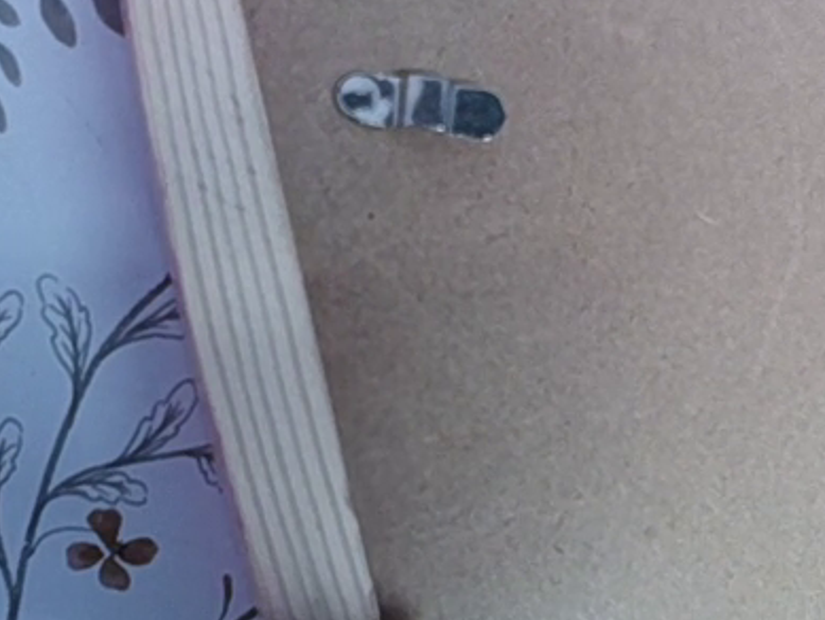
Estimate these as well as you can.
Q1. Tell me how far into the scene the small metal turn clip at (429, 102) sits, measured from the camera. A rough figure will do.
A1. roughly 100 mm

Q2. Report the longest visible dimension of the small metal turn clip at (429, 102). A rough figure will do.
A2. roughly 25 mm

